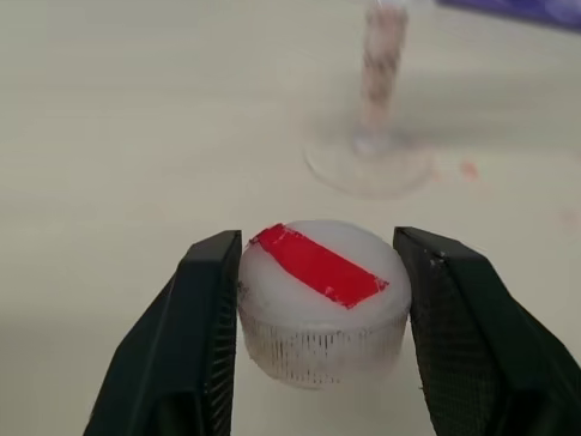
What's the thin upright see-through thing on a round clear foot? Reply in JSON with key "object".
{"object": "narrow clear tube or stem with pinkish contents on a round base"}
In the actual world, the surface at (401, 246) is how far from the white ribbed cap at (322, 300)? Answer in a sentence.
The white ribbed cap at (322, 300) lies at a distance from the surface at (401, 246) of about 23 mm.
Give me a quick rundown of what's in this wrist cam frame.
Two black gripper fingers are at the bottom, with a white ribbed cap marked in red between them. Behind it, out of focus on a pale surface, is a thin clear upright piece with a round base and pinkish contents. Part of a purple object shows in the top right corner.
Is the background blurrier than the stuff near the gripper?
Yes, the background is clearly out of focus.
